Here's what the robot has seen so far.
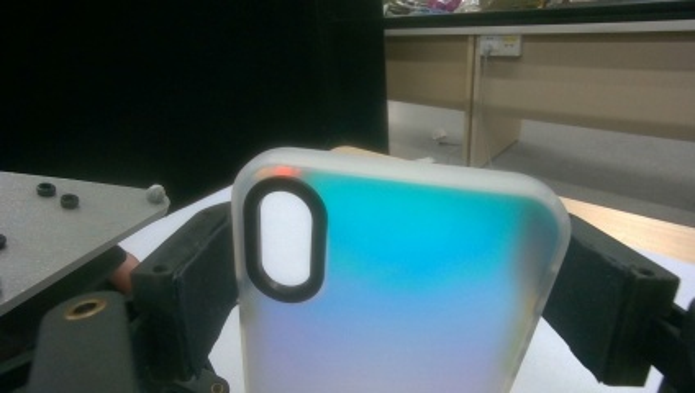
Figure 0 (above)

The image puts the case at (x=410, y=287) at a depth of 3.1 inches.
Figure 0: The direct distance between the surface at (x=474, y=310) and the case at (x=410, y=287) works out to 0.6 inches.
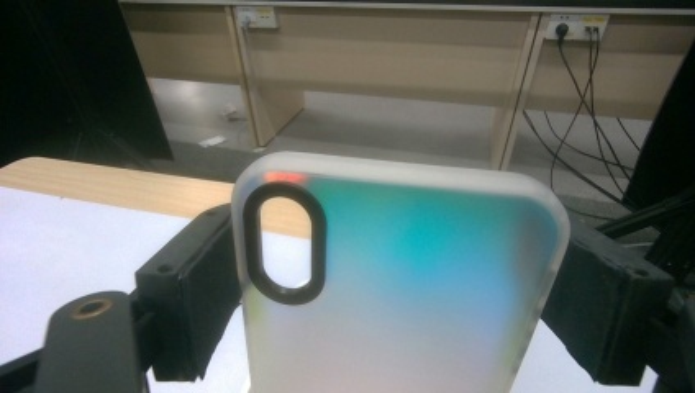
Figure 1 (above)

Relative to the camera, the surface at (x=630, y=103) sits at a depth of 50.8 inches.
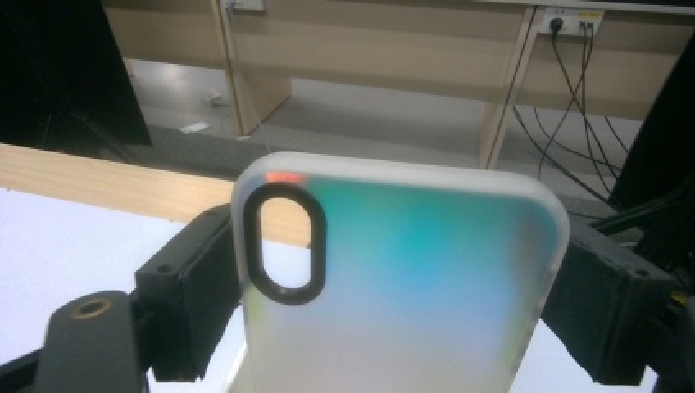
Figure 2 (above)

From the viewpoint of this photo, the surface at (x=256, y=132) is 71.7 inches away.
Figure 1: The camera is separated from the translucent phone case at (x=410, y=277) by 3.0 inches.
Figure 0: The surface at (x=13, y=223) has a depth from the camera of 3.6 inches.
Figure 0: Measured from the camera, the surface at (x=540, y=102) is 58.0 inches away.
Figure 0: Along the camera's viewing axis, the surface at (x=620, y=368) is 2.9 inches out.
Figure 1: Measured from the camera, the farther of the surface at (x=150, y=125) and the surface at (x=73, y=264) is the surface at (x=150, y=125).
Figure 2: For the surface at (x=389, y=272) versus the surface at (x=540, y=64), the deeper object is the surface at (x=540, y=64).
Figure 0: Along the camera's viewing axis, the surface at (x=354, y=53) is 56.0 inches out.
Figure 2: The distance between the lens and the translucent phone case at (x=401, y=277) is 3.0 inches.
